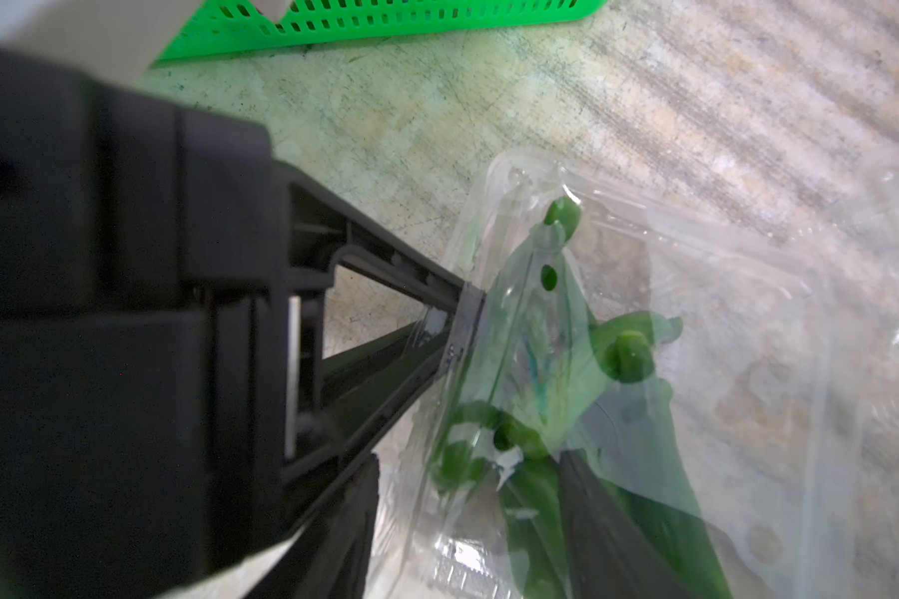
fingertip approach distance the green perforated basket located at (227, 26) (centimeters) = 13.9
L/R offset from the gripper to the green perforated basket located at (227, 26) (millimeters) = 121 to the left
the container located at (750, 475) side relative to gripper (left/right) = right
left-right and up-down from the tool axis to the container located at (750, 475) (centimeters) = 13.4 to the right, 5.9 down
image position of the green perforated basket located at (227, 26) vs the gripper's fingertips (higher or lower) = higher
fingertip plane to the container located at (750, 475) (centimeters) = 4.4
